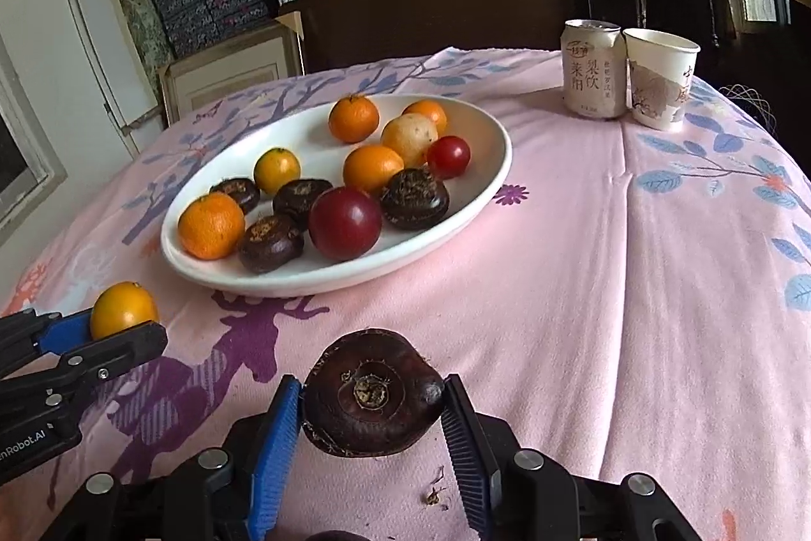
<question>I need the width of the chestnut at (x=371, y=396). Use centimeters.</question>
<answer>I'd estimate 4.0 centimeters.</answer>
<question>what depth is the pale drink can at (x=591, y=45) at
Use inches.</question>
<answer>I'd estimate 10.0 inches.</answer>
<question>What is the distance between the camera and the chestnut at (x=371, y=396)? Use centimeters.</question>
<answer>The camera is 11.0 centimeters from the chestnut at (x=371, y=396).</answer>
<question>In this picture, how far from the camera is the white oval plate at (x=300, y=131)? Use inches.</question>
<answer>14.1 inches from the camera.</answer>
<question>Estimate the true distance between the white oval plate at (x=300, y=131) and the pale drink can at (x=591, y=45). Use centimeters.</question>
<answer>Estimated: 28.6 centimeters.</answer>
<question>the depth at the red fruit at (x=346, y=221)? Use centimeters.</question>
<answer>Estimated at 20.4 centimeters.</answer>
